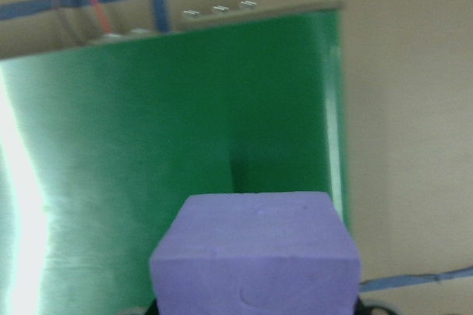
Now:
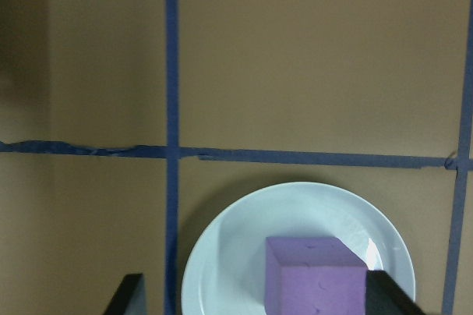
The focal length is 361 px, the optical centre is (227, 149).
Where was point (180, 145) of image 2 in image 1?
out of view
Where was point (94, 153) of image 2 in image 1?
[439, 278]
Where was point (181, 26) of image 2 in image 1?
out of view
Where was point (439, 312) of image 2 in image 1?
out of view
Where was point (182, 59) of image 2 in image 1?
out of view
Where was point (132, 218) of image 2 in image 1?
out of view
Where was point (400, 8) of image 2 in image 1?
out of view
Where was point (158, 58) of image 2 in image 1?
out of view
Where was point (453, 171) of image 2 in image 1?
out of view
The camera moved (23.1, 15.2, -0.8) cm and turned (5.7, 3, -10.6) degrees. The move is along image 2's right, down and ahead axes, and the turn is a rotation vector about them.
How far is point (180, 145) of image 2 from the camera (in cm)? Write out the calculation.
In image 1: out of view, so can't triangulate
Depth by eye ~ 28.4 cm
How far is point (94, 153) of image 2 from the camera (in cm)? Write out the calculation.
In image 1: (439, 278)
Lens distortion: small
Without the rotation = (439, 278) rotated by (-5.7, -3, 10.6) degrees = (393, 352)
Parallax in x = 393 - 94 = 299 px
Pixels from centre = 393 - 227 = 166 px
Depth = (focal length * move right - pixels from centre * move ahead) / parallax = (361 * 23.1 - 166 * (-0.8)) / 299 = (8339.1 - (-132.8)) / 299 = 8471.9 / 299 = 28.3 cm
